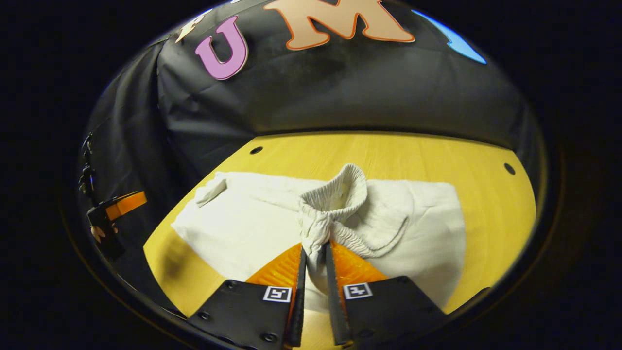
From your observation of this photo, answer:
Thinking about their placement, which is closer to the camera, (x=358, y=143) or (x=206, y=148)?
(x=358, y=143)

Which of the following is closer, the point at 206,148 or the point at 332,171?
the point at 332,171

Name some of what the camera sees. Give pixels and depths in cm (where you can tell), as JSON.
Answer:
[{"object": "elastic waistband", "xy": [340, 192]}, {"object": "table", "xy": [389, 151], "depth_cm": 39.9}]

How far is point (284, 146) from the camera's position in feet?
1.93

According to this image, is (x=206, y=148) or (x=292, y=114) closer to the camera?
(x=292, y=114)

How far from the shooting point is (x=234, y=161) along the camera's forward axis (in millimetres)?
606

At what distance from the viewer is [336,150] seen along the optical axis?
1.524ft

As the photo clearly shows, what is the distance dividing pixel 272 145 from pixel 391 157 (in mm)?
468

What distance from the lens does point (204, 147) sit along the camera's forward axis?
2.403 ft

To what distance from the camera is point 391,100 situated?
14.25 inches

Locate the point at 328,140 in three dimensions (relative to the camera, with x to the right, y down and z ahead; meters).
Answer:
(0.060, -0.157, 0.540)

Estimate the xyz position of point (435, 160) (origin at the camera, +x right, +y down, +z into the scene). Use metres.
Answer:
(0.331, -0.057, 0.319)

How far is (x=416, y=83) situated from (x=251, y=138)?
0.75 meters

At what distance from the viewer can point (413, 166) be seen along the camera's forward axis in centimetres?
32.4

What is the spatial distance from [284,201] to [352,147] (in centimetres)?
28.2

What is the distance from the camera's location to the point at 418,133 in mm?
440

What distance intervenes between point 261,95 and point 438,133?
0.67 metres

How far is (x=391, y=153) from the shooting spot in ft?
1.27
